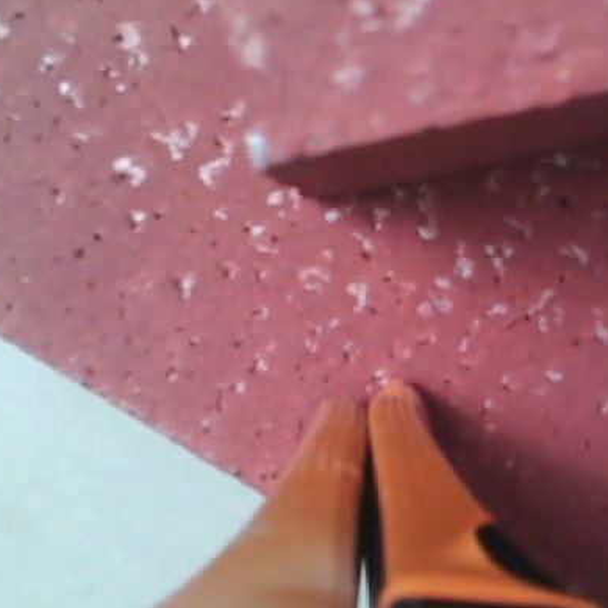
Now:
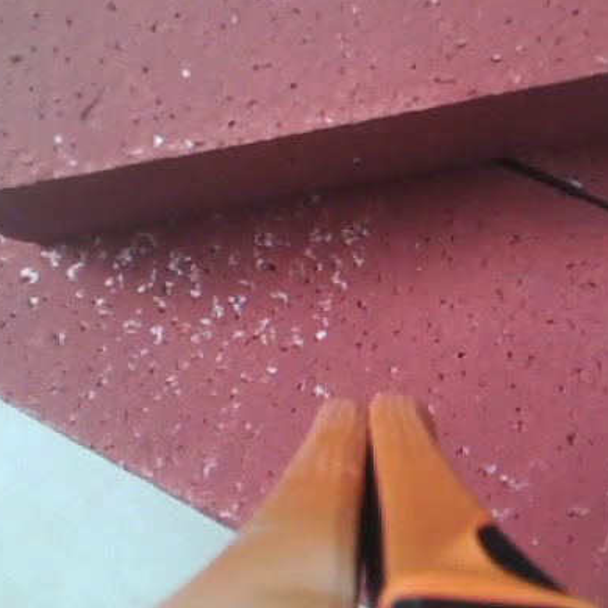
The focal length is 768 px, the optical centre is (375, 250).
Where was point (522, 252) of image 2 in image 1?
out of view
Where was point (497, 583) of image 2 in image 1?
on the gripper
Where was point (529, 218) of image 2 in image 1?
out of view
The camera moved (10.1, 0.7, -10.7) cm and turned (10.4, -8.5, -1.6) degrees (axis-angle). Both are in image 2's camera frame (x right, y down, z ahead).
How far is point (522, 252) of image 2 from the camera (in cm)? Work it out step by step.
Same point in image 1: out of view, so can't triangulate
Estimated depth ≈ 20.2 cm
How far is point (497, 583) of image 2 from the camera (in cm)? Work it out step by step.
Same point in image 1: it moves with the camera, so can't triangulate
Estimated depth ≈ 7.0 cm
